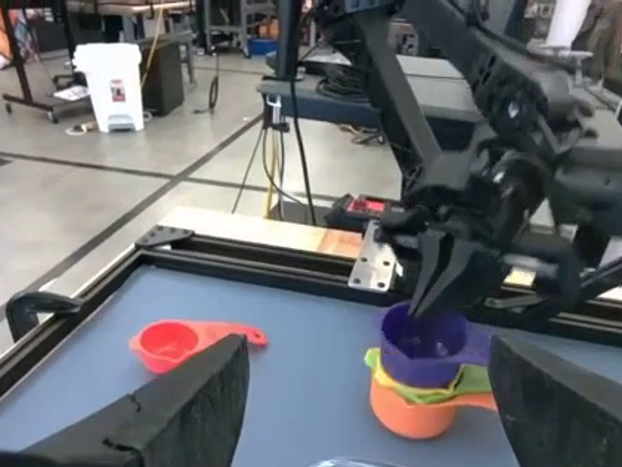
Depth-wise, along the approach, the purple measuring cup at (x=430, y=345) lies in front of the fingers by 27.6 centimeters.
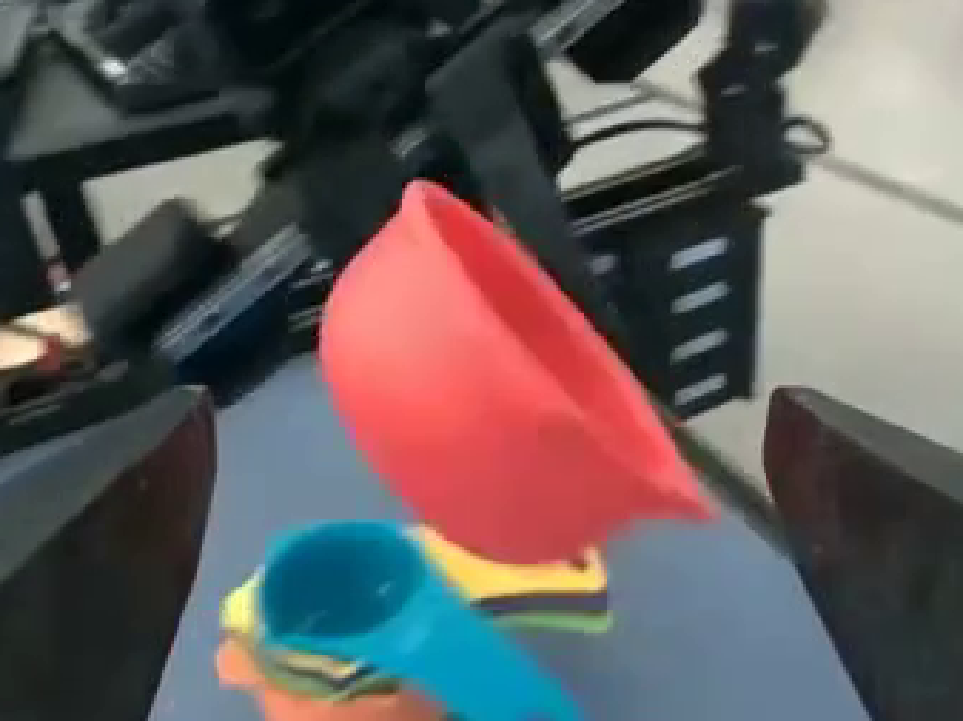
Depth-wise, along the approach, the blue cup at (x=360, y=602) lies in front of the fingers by 19.8 centimeters.
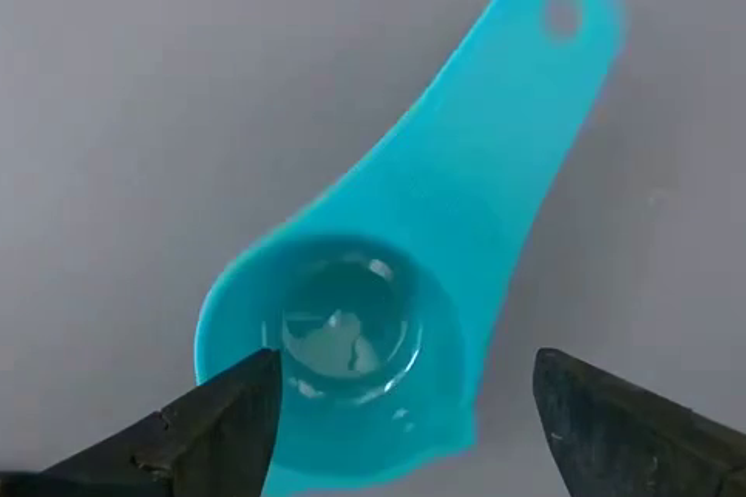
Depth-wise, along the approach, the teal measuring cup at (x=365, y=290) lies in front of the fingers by 1.8 centimeters.
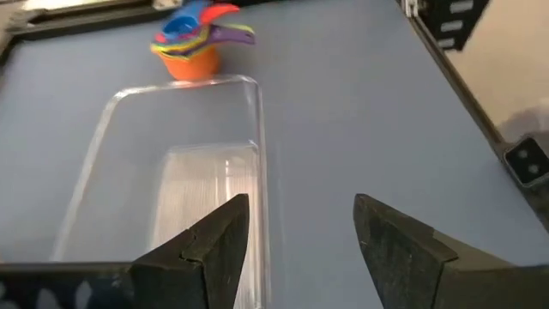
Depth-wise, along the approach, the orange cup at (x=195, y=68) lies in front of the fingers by 31.7 centimeters.
